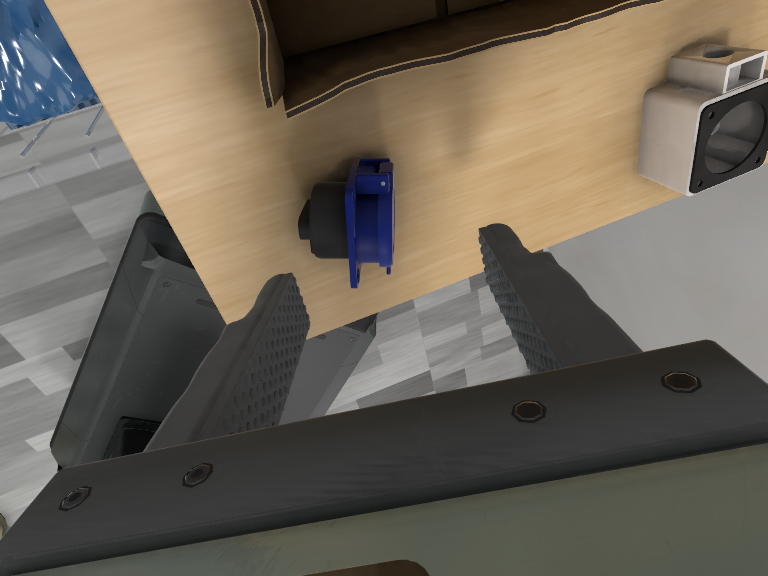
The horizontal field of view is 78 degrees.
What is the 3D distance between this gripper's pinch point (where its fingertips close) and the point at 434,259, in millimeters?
106

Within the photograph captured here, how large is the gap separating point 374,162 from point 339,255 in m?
0.05

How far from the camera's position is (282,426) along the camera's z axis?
78 millimetres

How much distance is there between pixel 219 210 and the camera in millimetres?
232

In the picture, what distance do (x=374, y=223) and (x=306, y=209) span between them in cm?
3.8

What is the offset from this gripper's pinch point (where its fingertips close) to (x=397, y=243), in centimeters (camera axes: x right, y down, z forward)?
(0.5, -2.2, 8.7)

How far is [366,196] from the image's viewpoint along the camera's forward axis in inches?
8.32

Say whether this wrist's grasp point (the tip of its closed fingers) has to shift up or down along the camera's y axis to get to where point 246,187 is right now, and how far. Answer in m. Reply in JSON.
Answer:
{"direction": "up", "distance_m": 0.045}

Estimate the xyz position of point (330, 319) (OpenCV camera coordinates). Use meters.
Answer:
(-0.033, 0.019, 0.287)

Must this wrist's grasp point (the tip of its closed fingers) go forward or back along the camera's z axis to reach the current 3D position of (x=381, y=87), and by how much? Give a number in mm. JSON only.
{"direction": "forward", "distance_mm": 39}

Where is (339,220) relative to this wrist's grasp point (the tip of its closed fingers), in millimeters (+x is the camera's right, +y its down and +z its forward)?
(-23, -26, 27)

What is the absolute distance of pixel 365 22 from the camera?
0.672ft

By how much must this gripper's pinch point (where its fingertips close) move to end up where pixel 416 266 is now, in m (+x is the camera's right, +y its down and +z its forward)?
(0.017, -0.009, 0.100)

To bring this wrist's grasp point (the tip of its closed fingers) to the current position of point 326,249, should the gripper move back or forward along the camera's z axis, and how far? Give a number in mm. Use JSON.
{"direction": "forward", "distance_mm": 34}

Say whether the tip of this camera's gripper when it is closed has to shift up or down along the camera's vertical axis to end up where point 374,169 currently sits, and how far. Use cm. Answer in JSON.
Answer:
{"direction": "up", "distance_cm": 5.1}

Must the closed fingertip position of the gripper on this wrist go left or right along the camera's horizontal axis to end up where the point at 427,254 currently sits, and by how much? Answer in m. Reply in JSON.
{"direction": "right", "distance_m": 0.024}

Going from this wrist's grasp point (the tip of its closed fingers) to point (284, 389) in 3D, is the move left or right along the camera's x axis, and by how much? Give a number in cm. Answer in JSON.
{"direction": "left", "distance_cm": 3.4}

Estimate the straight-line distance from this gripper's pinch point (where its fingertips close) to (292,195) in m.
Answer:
0.08

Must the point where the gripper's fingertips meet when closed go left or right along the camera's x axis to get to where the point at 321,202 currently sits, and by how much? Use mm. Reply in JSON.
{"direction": "left", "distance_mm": 31}

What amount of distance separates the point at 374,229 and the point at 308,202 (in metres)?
0.04
